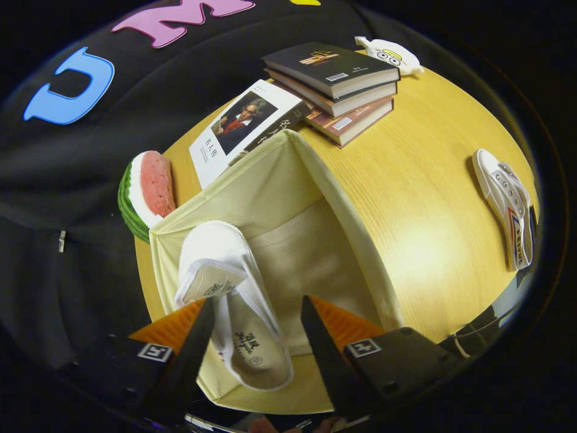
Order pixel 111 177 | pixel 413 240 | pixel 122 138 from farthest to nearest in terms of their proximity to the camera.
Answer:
pixel 111 177 → pixel 122 138 → pixel 413 240

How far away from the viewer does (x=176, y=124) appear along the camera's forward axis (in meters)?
0.53

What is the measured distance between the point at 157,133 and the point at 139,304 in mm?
881

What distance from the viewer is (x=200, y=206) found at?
192mm

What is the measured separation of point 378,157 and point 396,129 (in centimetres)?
9.0

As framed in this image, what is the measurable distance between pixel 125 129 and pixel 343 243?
0.72 m

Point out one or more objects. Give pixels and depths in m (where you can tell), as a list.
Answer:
- shoe (234, 312)
- box (264, 186)
- table (408, 199): 0.260 m

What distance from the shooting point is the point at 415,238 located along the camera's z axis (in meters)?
0.24

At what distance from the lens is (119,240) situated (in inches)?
29.98

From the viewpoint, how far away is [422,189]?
25.4cm

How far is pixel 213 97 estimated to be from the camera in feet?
1.67

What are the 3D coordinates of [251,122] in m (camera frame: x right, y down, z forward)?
(-0.060, -0.197, 0.317)

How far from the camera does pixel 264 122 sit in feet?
0.99

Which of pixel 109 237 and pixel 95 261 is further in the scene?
pixel 109 237

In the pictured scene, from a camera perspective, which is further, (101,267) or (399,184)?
(101,267)

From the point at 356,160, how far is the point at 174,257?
0.31 m

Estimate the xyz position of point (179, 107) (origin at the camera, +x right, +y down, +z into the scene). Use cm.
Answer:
(-33.6, -42.2, 47.9)

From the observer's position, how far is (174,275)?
0.18 meters
